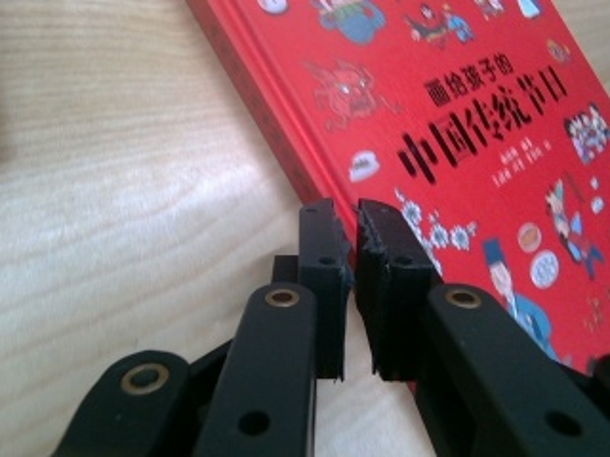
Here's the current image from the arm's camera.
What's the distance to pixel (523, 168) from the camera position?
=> 0.153 m.
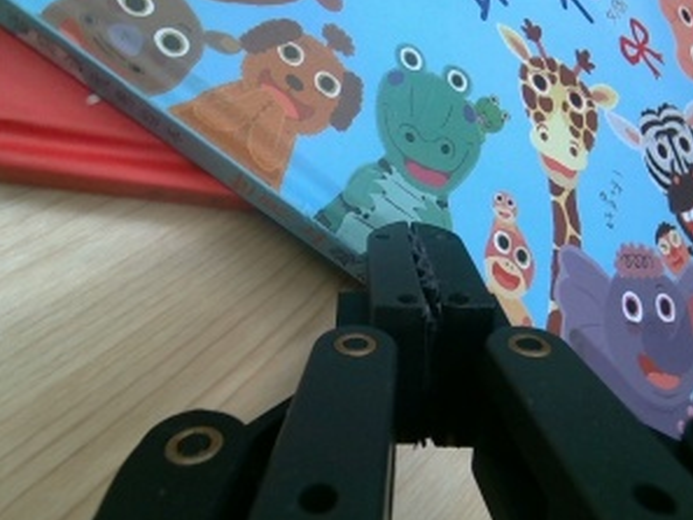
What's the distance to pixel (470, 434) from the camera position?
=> 0.080 m.
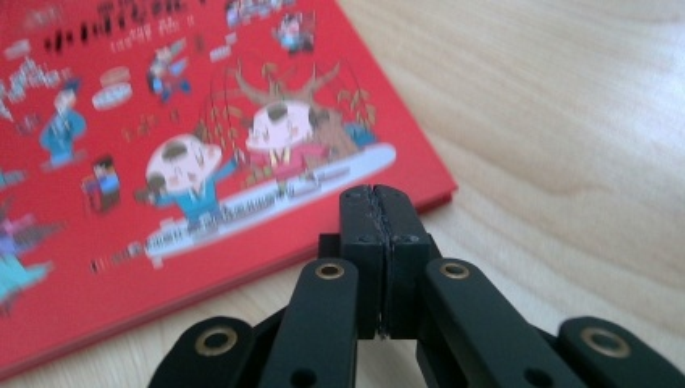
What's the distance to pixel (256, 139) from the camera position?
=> 0.130 m.
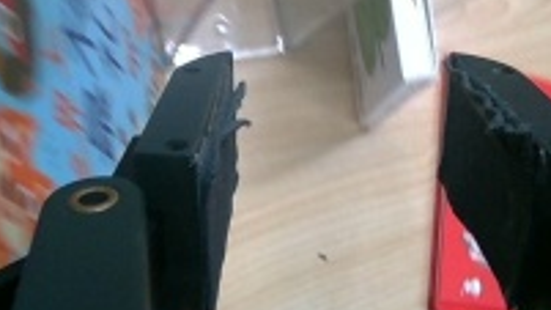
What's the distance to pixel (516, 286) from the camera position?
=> 0.085 m.
